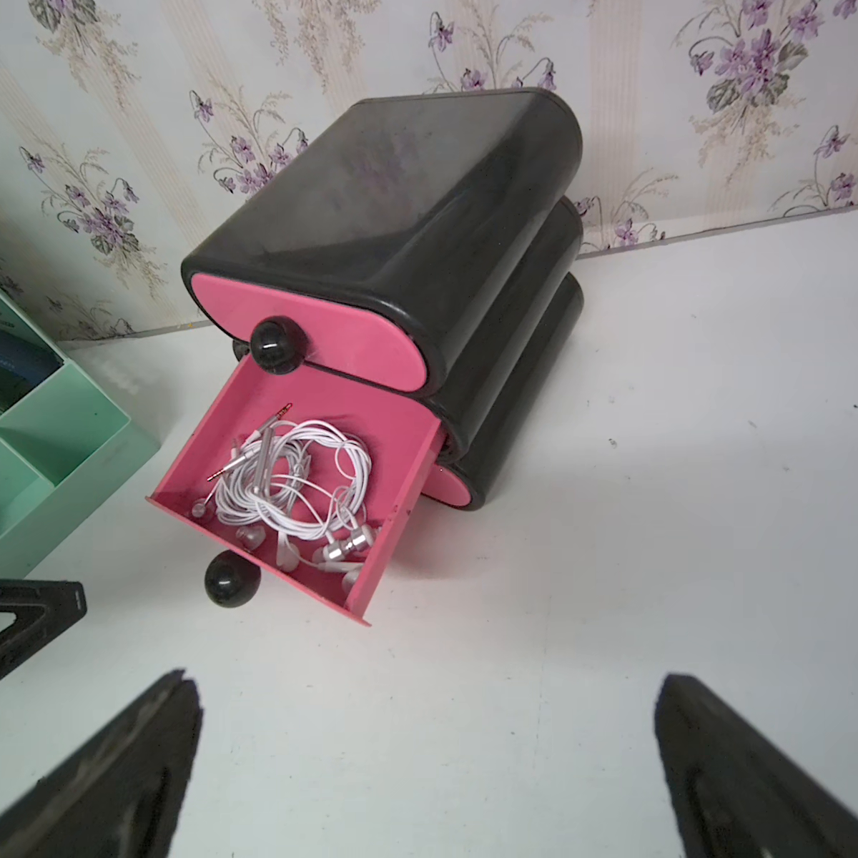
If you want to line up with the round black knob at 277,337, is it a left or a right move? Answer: Left.
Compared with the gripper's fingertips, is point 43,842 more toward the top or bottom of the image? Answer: Bottom.
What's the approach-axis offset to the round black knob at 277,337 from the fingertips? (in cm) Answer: Around 19.0 centimeters.
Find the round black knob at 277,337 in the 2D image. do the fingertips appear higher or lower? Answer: Lower.
